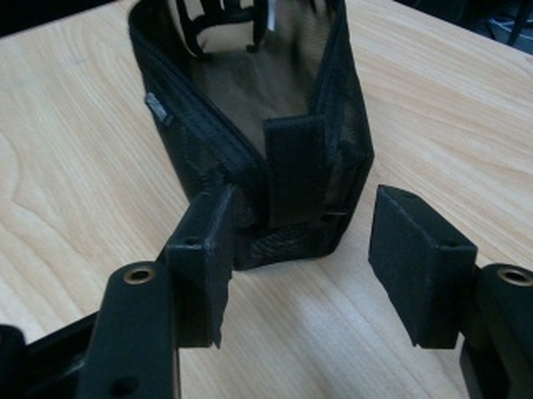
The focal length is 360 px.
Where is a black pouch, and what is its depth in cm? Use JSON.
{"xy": [254, 100], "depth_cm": 24.3}
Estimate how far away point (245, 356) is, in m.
0.146
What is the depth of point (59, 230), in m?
0.186
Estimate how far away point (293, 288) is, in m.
0.164
